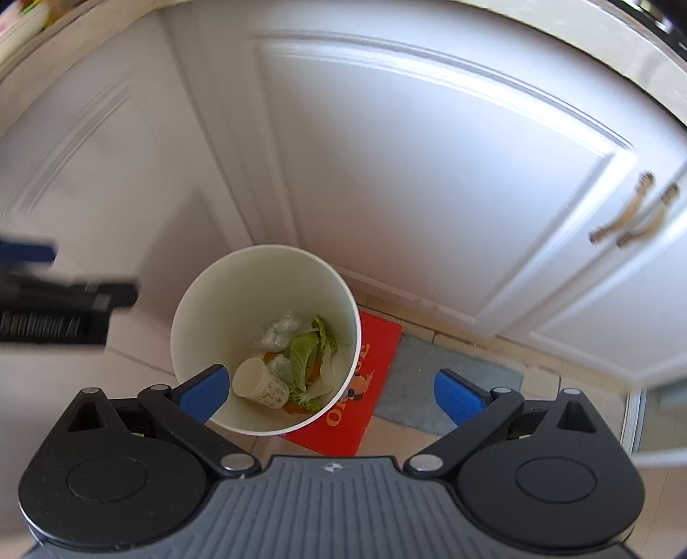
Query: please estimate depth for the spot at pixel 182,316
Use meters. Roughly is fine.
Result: ~0.40 m
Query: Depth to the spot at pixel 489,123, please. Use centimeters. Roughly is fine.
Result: ~27 cm
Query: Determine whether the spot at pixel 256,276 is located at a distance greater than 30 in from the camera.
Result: no
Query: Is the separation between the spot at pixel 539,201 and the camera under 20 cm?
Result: no
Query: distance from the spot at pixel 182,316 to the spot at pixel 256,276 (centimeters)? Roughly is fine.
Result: ~13 cm
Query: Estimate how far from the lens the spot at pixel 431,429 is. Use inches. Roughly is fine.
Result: ~30 in
